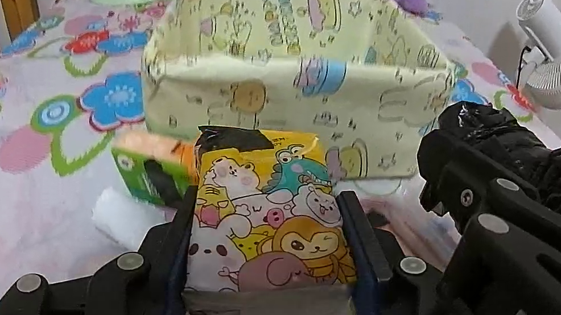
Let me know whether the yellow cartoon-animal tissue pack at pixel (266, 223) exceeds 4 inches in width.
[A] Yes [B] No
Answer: [B] No
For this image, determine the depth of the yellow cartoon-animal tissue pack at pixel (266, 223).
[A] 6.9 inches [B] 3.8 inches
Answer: [B] 3.8 inches
